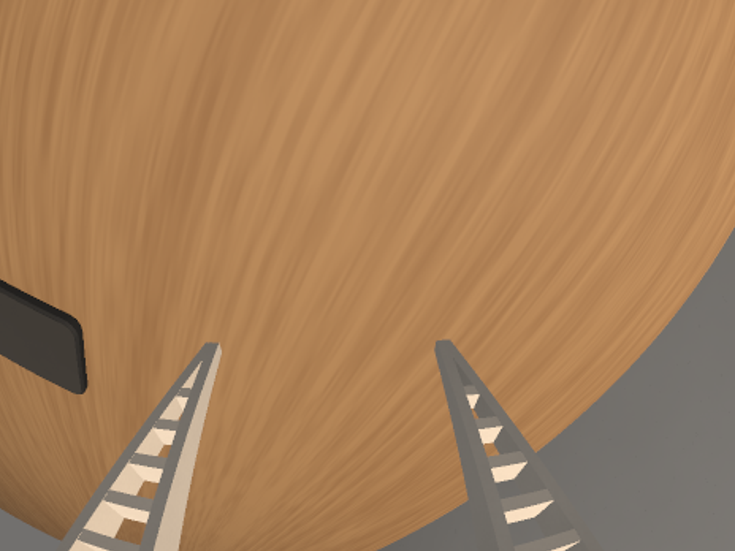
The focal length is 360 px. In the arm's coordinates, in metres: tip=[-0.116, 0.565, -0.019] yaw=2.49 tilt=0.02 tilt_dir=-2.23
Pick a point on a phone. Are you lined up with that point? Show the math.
Phone: pixel (10, 320)
Going straight down, the gripper lands at: (328, 260)
Offset right in the picture ≈ -0.192 m
Offset up in the picture ≈ -0.030 m
Picture right, in the arm's axes = (cos(yaw), sin(yaw)) = (cos(2.49), sin(2.49)) = (-0.795, 0.606)
Picture up, in the arm's axes = (-sin(yaw), cos(yaw)) = (-0.606, -0.795)
Move = offset right * picture right + offset up * picture up = -0.192 * (-0.795, 0.606) + (-0.030) * (-0.606, -0.795) = (0.171, -0.093) m
Target = tip + move = (-0.116, 0.565) + (0.171, -0.093) = (0.055, 0.472) m
Distance to move = sqrt(0.171^2 + (-0.093)^2) = 0.195 m
Lined up (within 0.02 m)? 0.195 >= 0.02, so no
